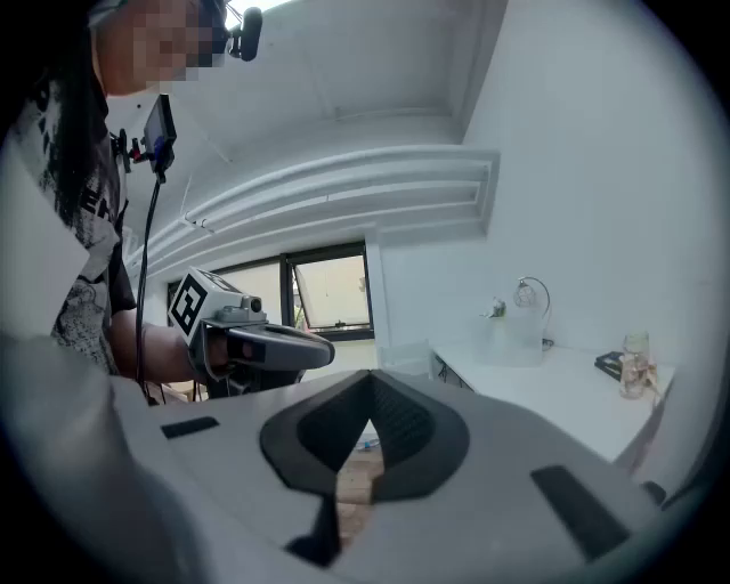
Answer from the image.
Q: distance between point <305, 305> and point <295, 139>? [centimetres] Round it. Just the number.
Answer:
178
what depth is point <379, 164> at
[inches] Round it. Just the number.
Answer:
41
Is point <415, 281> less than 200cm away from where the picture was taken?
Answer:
Yes
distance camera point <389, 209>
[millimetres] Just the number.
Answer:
1394
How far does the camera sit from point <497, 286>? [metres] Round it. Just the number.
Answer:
1.20
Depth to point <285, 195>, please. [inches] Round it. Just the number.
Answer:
44
